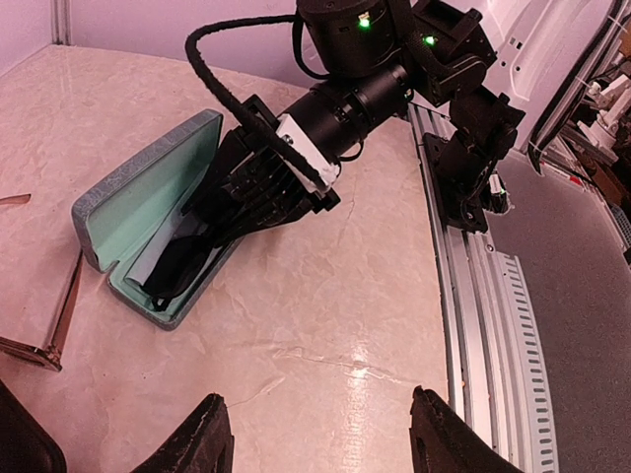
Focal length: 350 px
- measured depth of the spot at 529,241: 43 cm
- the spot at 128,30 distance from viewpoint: 53 cm
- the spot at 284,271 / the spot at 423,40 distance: 22 cm
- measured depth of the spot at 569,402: 28 cm
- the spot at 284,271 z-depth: 30 cm
